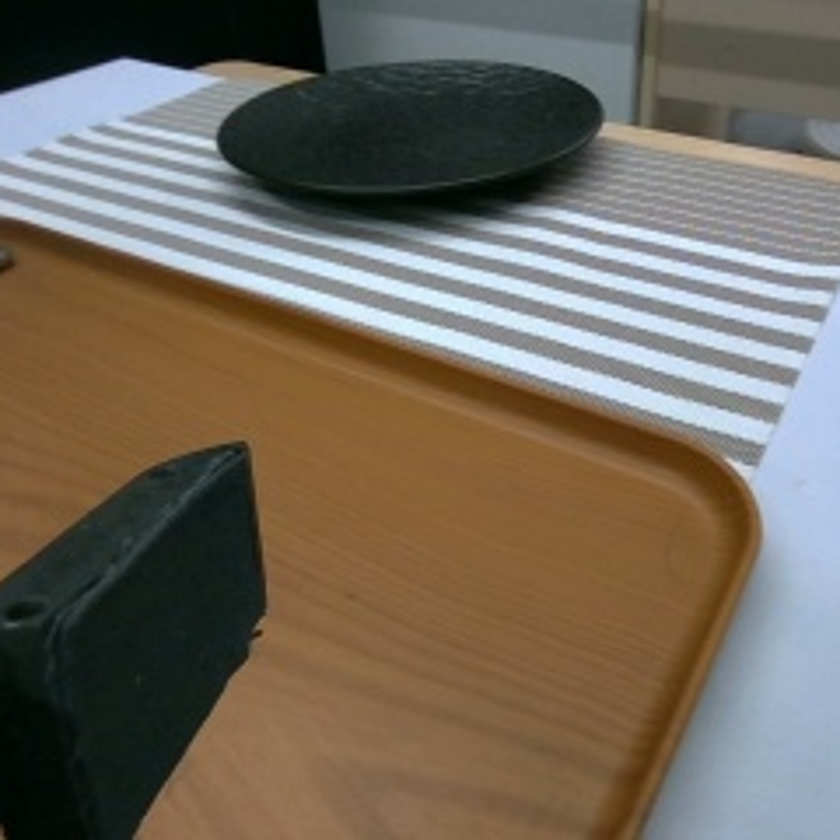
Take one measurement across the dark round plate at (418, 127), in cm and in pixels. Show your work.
True size ≈ 20.1 cm
Opposite edges: (218, 141), (599, 116)
Apparent size = √((599 − 218)² + (141 − 116)²) = 382 px
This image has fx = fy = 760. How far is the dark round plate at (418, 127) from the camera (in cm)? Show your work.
Depth = focal length × true size ÷ apparent size = 760 × 20.1 ÷ 382 = 40.0 cm
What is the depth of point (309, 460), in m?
0.231
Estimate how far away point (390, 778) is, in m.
0.156
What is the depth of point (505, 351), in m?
0.280
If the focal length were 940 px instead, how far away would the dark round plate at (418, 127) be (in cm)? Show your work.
Depth = focal length × true size ÷ apparent size = 940 × 20.1 ÷ 382 = 49.5 cm
